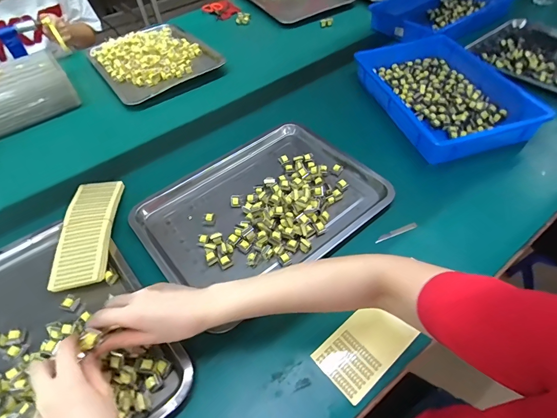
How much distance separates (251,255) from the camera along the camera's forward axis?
50.9 centimetres

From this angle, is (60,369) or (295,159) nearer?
(60,369)

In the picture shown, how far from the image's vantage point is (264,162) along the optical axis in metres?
0.670

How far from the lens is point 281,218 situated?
0.546m

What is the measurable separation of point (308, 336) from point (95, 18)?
1.298 metres

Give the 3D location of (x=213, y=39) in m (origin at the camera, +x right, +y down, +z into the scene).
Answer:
(-0.215, -0.558, 1.105)

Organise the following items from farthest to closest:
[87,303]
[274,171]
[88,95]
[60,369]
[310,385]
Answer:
[88,95] > [274,171] > [87,303] > [310,385] > [60,369]

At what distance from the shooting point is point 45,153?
928 millimetres

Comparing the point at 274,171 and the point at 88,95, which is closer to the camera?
the point at 274,171

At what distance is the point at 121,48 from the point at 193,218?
0.670 m

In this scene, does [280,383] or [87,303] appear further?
[87,303]

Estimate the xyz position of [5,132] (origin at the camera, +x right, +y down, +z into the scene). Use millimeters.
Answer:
(-631, -177, 775)

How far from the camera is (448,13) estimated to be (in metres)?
0.946

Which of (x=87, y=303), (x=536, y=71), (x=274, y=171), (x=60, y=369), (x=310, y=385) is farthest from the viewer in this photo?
(x=536, y=71)

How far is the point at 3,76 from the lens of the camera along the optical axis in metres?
0.808

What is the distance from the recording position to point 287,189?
1.955 feet

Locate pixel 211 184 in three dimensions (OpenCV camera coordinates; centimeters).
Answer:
(-12.9, -4.7, 64.2)

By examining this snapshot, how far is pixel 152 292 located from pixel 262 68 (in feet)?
3.022

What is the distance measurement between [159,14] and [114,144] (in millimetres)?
1604

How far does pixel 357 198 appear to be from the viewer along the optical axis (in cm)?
59.4

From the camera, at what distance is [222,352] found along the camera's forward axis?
445mm

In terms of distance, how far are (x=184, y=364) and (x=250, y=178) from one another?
34.7 cm

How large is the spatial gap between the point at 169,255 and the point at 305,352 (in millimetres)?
258
